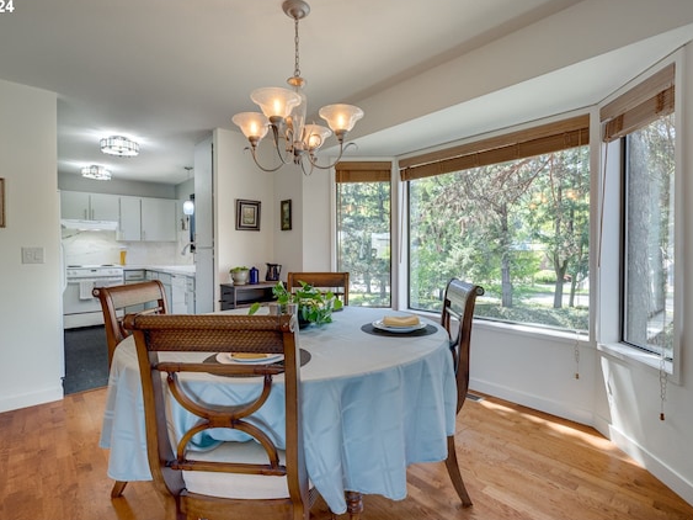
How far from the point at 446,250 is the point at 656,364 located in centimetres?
167

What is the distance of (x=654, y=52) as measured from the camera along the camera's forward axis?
1698mm

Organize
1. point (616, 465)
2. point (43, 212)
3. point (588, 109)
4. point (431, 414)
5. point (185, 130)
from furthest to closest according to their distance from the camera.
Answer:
point (185, 130) → point (43, 212) → point (588, 109) → point (616, 465) → point (431, 414)

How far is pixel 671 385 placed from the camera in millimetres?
1754

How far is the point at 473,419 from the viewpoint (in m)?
2.44

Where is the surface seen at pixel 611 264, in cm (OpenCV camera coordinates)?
(166, 3, 228)

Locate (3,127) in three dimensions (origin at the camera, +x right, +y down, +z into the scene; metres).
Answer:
(-2.44, -0.94, 2.66)

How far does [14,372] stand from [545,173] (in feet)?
13.5

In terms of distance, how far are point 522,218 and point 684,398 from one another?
1465 mm

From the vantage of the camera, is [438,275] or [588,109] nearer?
[588,109]

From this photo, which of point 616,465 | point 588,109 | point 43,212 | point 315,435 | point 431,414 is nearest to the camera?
point 315,435

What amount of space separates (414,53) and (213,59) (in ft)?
4.13

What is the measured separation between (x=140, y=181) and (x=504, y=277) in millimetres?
5906

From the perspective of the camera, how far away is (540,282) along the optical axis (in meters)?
2.70

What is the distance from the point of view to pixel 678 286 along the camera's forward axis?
170 cm

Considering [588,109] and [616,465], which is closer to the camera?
[616,465]

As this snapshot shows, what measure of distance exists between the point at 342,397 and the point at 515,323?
217cm

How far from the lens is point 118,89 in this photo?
9.05 ft

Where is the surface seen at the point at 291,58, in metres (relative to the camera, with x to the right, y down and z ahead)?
(-0.35, -1.27, 2.33)

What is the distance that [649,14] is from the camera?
1570 millimetres

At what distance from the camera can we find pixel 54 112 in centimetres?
286

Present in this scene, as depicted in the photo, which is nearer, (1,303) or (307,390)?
(307,390)

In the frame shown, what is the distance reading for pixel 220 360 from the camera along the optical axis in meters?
1.19
